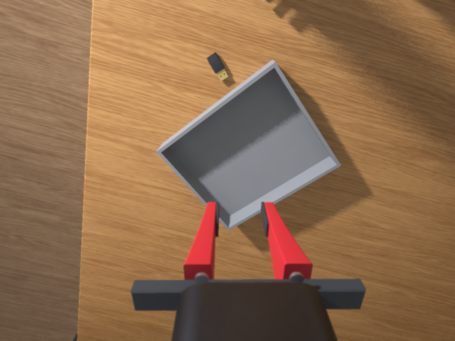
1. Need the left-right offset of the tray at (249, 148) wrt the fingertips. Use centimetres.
right 2.9
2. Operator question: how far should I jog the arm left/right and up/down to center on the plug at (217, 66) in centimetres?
left 1.8 and up 5.5
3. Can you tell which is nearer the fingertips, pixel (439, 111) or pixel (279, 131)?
pixel (279, 131)
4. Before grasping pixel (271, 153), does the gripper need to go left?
No.
